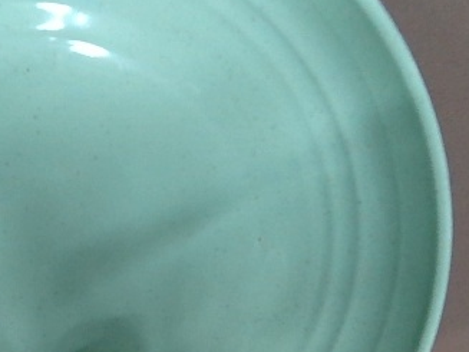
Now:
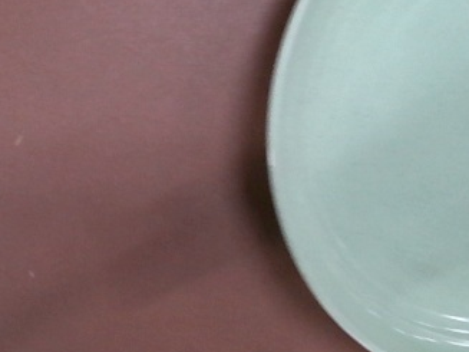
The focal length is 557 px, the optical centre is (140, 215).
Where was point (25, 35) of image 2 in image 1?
out of view
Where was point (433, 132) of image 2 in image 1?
out of view
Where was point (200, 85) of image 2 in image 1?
out of view
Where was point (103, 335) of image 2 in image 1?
out of view
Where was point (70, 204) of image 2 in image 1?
out of view
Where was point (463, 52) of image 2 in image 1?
out of view
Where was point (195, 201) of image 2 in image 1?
out of view
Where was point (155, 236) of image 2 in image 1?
out of view
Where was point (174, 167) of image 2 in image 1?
out of view
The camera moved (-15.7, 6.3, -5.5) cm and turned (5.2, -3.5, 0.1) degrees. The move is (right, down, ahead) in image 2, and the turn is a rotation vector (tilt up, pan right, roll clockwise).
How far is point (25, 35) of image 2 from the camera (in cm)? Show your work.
Match in image 1: out of view, so can't triangulate
Depth ~ 20.1 cm
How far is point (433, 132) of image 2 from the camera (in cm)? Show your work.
Match in image 1: out of view, so can't triangulate
Depth ~ 20.5 cm
